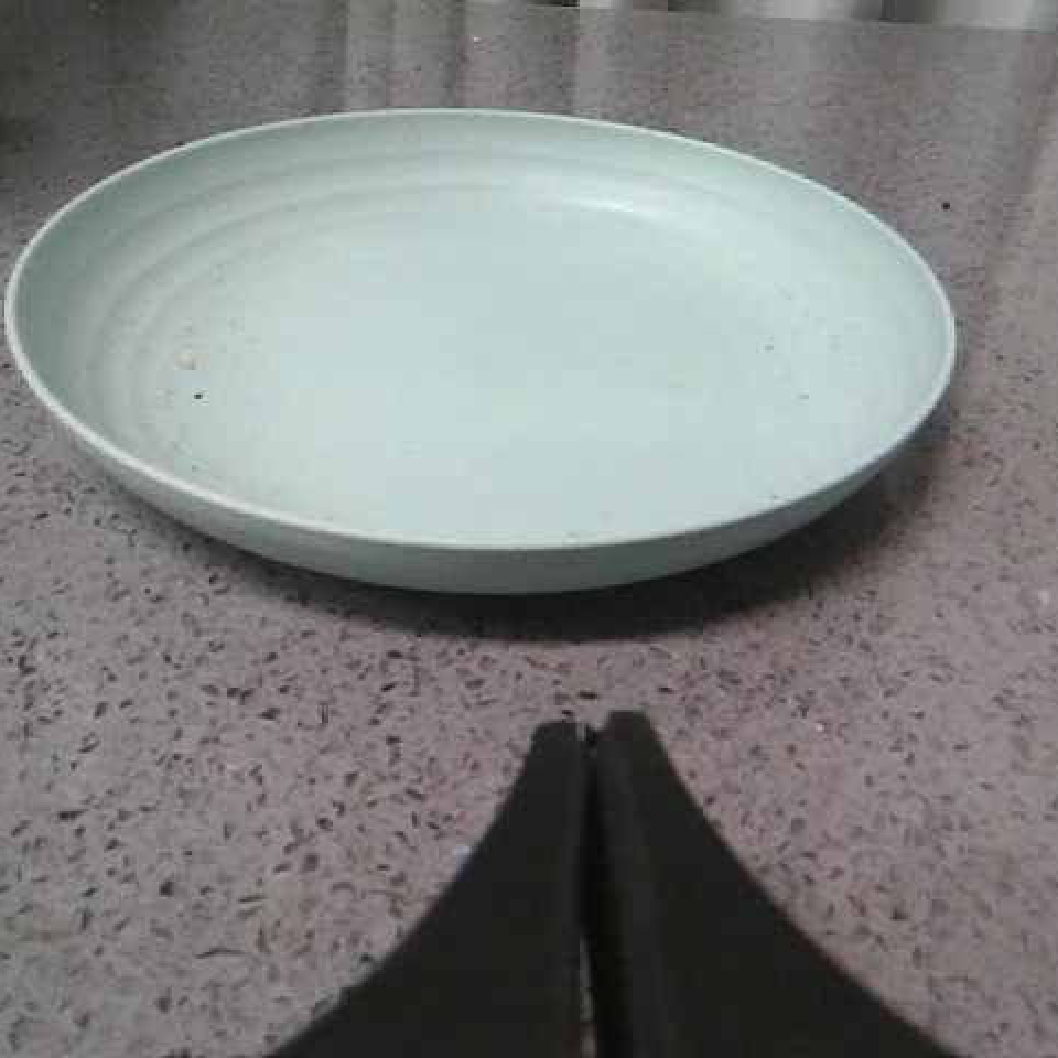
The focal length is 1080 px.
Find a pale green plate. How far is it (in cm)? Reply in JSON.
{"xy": [479, 342], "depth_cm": 26.3}
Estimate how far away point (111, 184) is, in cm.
25.9
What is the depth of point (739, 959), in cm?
7.1
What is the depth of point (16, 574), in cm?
19.4
